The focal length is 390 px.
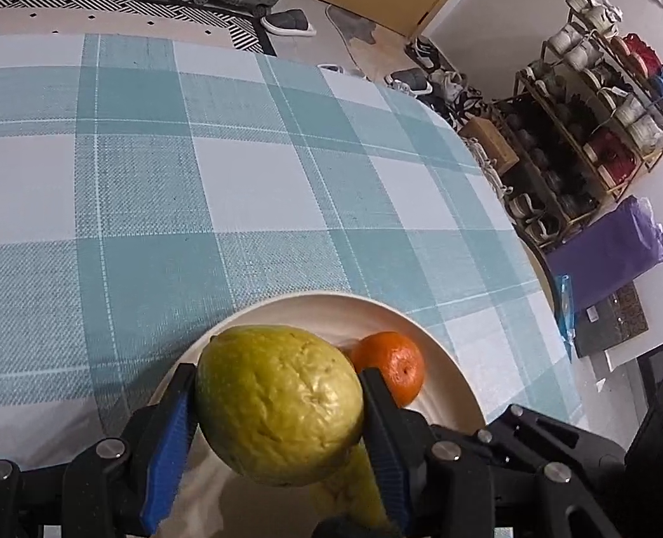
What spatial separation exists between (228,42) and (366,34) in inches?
46.03

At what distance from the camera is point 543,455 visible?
15.5 cm

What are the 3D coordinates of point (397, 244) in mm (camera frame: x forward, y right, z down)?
(307, 52, -19)

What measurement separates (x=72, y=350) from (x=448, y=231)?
0.323 metres

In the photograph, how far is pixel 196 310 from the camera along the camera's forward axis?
192 millimetres

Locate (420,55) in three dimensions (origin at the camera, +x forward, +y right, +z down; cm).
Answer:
(214.6, 59.2, -132.5)

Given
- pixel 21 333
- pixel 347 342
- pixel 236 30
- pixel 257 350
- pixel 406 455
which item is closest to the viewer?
pixel 406 455

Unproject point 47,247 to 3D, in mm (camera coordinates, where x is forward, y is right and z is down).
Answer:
(158, -141, -11)

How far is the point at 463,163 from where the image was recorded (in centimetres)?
46.6

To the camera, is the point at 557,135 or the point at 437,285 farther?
the point at 557,135

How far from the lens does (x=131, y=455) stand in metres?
0.069

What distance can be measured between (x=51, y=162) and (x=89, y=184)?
2.9 centimetres

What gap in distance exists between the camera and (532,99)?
1.678 m

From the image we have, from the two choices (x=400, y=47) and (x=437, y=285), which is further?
(x=400, y=47)

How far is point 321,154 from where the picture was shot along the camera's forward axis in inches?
12.16

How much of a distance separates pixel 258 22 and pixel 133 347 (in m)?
1.604

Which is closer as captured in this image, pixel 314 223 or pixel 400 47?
pixel 314 223

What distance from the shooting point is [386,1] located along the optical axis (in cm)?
212.5

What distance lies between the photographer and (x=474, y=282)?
1.141ft

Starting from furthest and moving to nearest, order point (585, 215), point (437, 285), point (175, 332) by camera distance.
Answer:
point (585, 215), point (437, 285), point (175, 332)

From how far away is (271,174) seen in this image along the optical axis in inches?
10.50

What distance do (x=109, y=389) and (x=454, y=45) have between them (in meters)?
2.843

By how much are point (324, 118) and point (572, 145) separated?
5.434ft
